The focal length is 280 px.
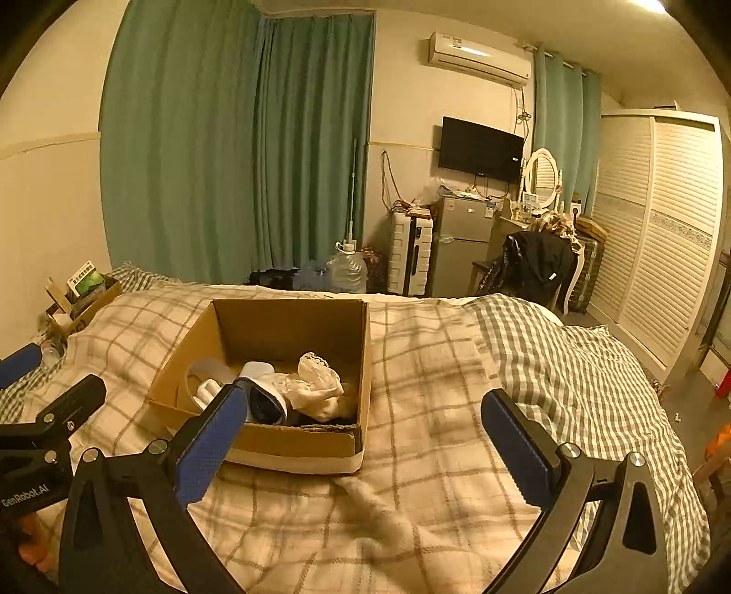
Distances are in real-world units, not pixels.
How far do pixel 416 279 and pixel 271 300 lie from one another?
67.71 inches

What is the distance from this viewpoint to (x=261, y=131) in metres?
1.85

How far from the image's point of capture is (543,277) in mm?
1158

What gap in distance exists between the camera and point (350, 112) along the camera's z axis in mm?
1859

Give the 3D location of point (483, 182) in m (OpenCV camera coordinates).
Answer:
(0.966, -1.028, 2.022)

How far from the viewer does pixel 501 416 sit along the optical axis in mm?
89

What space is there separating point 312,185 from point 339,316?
207.6cm

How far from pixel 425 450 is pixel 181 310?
0.44 meters

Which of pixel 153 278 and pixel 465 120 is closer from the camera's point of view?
pixel 153 278

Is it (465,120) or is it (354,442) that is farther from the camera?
(465,120)

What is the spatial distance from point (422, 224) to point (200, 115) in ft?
5.12

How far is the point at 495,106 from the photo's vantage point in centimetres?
173.0

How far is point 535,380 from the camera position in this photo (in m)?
0.30

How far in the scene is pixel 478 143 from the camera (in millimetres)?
1840

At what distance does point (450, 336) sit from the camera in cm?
38.1

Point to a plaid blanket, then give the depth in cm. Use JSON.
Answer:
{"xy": [434, 389], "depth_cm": 32.7}

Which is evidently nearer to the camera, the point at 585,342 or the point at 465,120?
the point at 585,342

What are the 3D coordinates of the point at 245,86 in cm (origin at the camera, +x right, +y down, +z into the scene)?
(-90.7, -166.2, 148.3)
